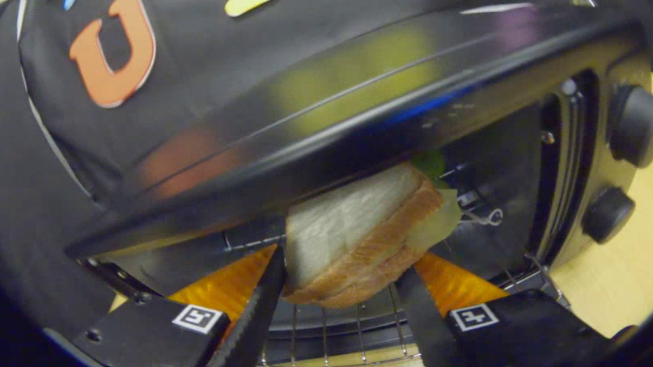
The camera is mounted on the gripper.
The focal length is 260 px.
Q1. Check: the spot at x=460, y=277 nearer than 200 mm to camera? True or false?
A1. True

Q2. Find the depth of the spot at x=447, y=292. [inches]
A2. 3.5 in

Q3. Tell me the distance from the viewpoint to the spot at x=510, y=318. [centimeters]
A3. 5.7 cm

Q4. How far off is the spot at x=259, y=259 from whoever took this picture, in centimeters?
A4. 13.3 cm

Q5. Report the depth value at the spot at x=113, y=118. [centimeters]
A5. 51.2 cm

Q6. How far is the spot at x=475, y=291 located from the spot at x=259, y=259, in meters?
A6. 0.104 m

